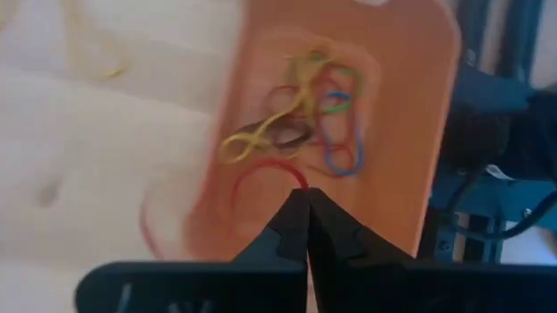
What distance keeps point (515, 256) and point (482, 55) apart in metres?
0.20

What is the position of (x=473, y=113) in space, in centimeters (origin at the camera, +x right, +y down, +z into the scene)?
(15.4, -3.4, 22.9)

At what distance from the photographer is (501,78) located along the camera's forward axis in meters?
0.26

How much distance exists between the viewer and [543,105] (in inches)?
7.04

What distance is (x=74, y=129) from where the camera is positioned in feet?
0.73

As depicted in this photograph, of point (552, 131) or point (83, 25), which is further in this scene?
point (83, 25)

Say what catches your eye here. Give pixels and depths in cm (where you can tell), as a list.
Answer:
- red rubber band [260, 172]
- bin [413, 131]: 21.1 cm

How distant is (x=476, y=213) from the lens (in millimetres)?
264

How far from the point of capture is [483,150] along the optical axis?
218mm

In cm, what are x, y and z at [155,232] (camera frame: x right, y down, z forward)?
(-9.9, 6.2, 23.3)

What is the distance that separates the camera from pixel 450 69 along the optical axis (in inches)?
7.48

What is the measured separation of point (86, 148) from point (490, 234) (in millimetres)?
354

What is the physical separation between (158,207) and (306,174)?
12.4 centimetres

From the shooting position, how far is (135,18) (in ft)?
0.76

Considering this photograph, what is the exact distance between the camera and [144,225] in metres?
0.23

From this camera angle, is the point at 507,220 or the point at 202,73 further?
the point at 507,220

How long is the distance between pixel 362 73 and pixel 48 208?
0.28 metres

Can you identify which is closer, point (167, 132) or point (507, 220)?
point (167, 132)
